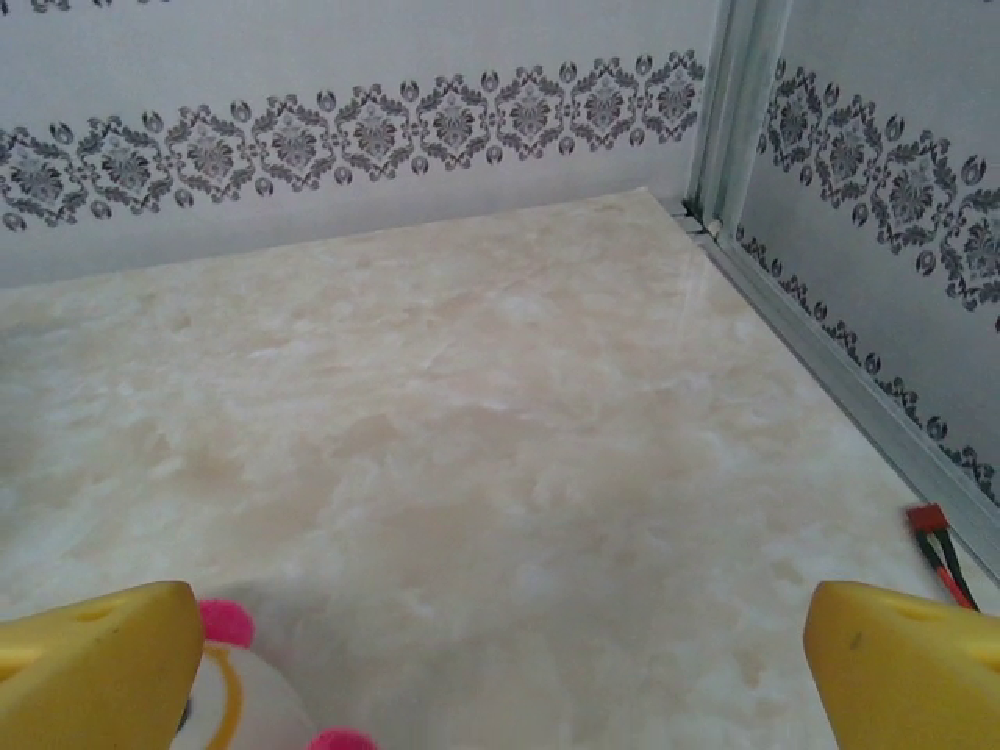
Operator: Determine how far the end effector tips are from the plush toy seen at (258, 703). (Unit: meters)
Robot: Something like 0.130 meters.
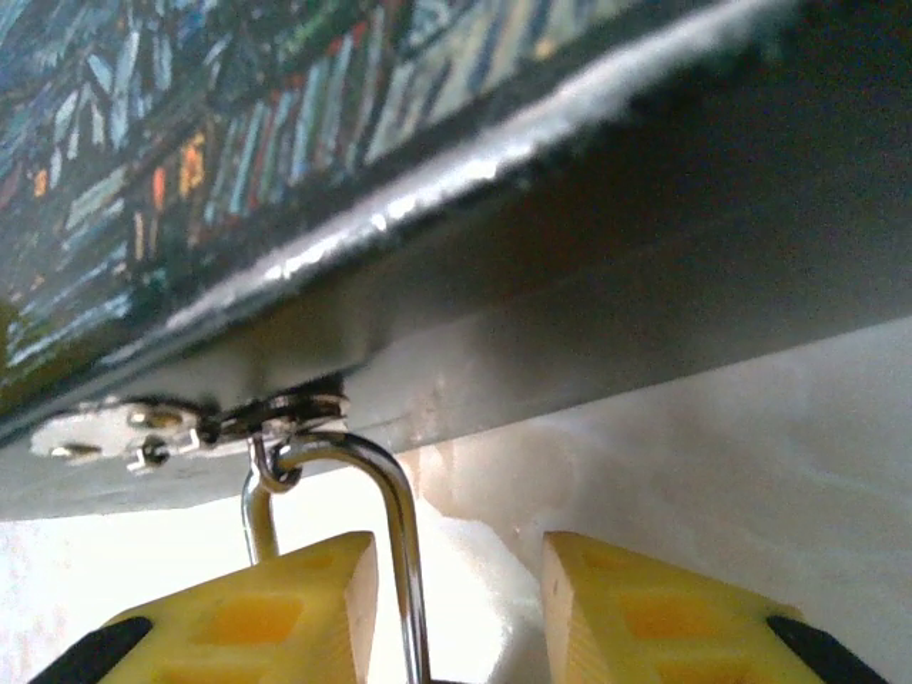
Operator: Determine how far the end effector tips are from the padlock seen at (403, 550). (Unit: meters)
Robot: Something like 0.010 meters.
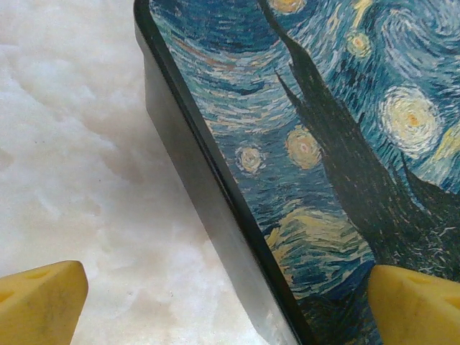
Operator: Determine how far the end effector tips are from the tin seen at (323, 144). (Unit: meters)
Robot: Something like 0.059 meters.
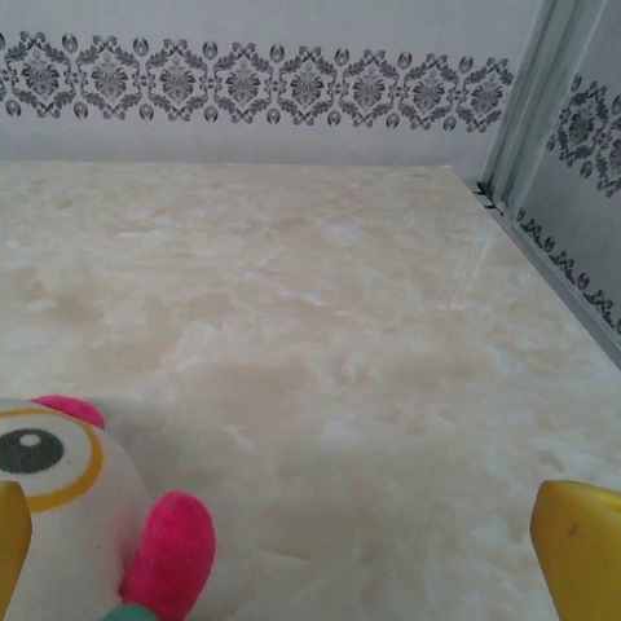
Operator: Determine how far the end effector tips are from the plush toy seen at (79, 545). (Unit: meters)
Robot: Something like 0.084 meters.
